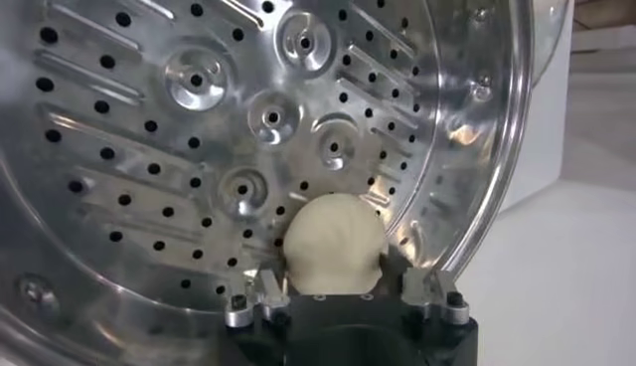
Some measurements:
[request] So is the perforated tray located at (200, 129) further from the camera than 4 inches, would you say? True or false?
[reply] True.
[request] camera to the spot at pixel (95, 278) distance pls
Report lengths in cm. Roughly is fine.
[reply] 19 centimeters.
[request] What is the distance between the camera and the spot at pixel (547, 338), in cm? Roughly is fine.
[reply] 37 centimeters.
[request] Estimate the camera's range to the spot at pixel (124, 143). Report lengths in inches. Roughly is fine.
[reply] 7 inches.
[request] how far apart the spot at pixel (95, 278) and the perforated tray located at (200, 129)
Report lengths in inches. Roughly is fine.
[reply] 4 inches.
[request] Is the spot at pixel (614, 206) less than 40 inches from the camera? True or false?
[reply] True.
